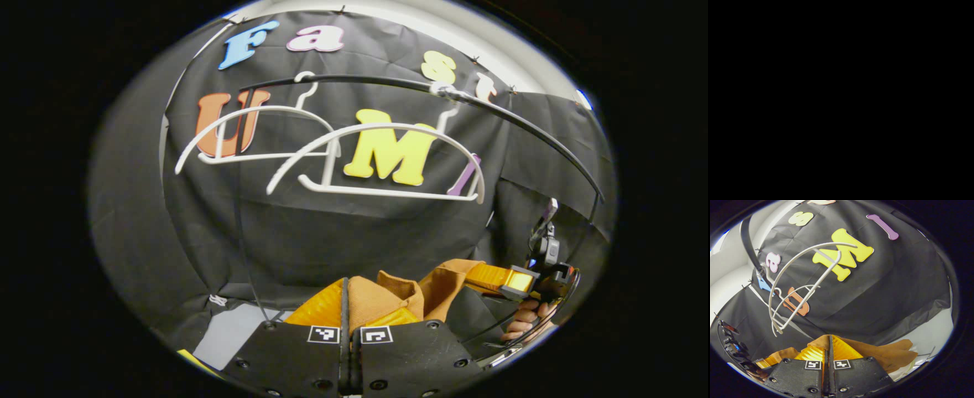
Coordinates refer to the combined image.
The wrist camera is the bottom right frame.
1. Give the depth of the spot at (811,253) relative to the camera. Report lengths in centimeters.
50.0 cm
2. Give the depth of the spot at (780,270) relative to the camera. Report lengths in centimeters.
57.8 cm
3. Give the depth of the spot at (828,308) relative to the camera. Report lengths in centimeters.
72.0 cm
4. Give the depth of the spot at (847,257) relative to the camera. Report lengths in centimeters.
49.3 cm
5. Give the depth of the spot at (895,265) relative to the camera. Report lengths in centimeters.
49.4 cm
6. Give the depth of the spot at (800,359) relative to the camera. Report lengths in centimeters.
6.5 cm
